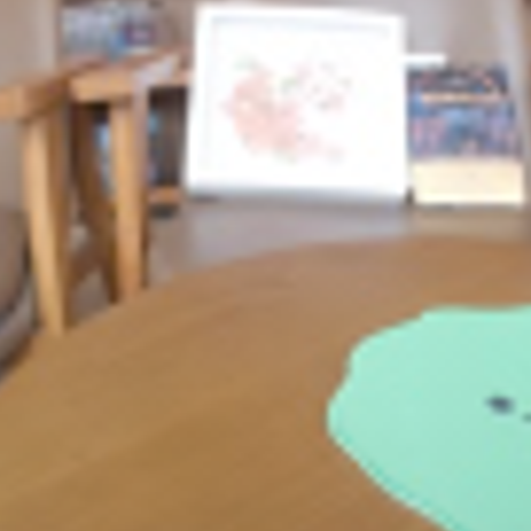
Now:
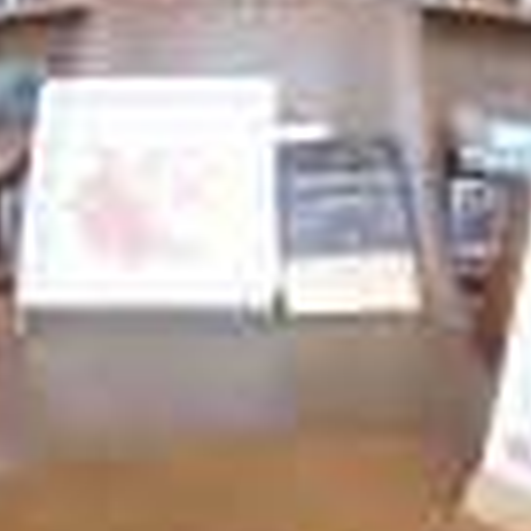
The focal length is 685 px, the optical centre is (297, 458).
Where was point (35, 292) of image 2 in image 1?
[199, 175]
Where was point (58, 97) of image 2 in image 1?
[213, 18]
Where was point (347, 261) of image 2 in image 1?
[466, 165]
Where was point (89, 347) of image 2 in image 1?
[254, 218]
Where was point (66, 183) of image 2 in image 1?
[222, 89]
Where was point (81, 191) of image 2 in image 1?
[236, 96]
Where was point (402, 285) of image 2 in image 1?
[512, 185]
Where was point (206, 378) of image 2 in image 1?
[364, 240]
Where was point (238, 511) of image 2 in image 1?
[452, 277]
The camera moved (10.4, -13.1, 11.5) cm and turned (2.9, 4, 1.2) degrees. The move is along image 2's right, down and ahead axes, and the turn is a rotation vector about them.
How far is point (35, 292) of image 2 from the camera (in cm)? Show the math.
Same point in image 1: (199, 175)
Lens distortion: too large to triangulate
Depth ≈ 72.2 cm
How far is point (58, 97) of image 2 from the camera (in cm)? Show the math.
Same point in image 1: (213, 18)
Lens distortion: too large to triangulate
Depth ≈ 70.6 cm
